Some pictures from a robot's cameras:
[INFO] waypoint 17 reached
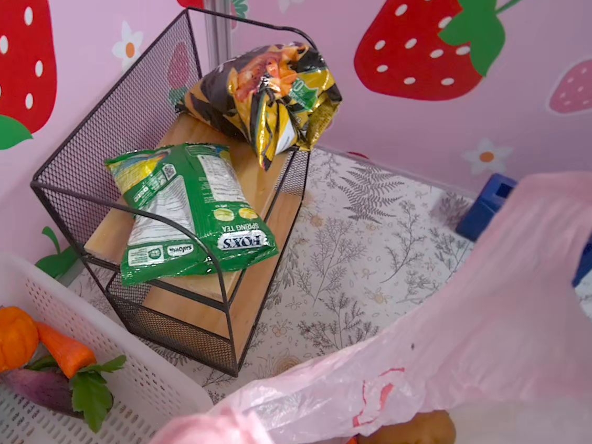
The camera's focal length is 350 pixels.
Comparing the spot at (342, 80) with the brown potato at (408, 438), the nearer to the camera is the brown potato at (408, 438).
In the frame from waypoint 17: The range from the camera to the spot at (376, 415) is 8.6 inches.
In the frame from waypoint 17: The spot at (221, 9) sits 25.3 inches from the camera.
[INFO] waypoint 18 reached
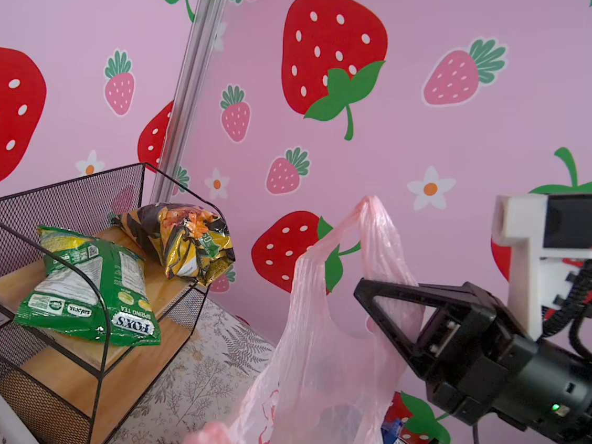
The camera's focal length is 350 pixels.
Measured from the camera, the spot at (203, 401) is 19.7 inches away.
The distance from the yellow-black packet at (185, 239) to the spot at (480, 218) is 17.7 inches.
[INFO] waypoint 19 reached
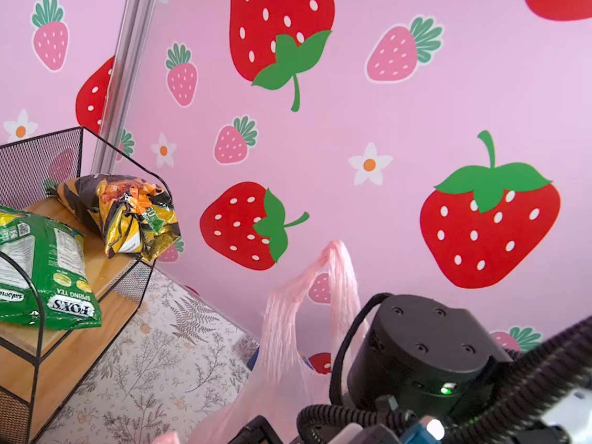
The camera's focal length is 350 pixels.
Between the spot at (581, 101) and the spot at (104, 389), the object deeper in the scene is the spot at (581, 101).
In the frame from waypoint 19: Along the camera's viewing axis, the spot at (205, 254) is 29.2 inches out.
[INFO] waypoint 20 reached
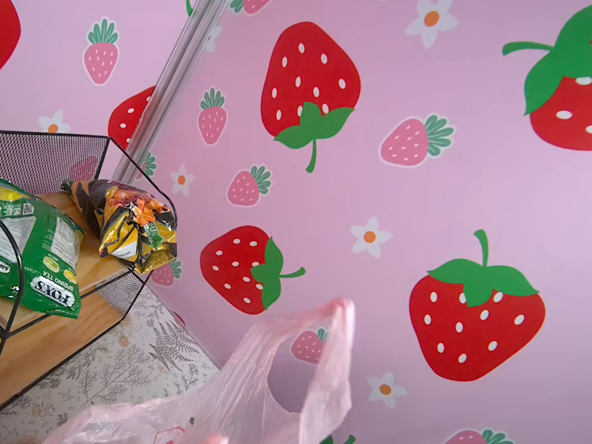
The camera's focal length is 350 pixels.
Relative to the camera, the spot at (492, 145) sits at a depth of 23.4 inches.
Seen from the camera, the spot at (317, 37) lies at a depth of 25.7 inches.
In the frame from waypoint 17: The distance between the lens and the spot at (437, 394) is 9.0 inches.
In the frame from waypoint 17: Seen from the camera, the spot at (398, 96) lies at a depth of 25.4 inches.
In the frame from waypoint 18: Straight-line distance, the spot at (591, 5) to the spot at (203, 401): 26.9 inches.
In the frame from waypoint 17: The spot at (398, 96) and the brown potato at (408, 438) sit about 18.9 inches from each other.
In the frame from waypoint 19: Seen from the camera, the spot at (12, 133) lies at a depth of 19.6 inches.
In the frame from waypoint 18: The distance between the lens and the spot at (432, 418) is 27.3 inches.
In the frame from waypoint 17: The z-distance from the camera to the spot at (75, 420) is 13.3 inches.
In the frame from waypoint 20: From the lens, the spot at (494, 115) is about 23.3 inches away.
